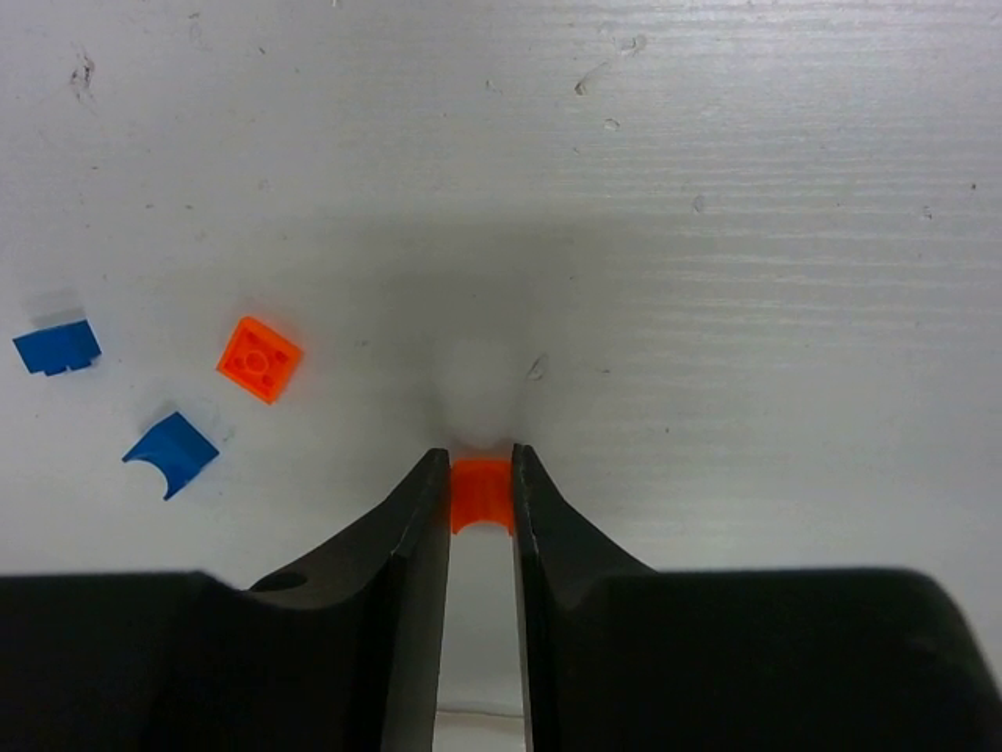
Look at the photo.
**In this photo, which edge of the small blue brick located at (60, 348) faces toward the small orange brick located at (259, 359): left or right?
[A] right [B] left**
A

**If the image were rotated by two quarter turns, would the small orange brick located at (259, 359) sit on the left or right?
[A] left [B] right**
B

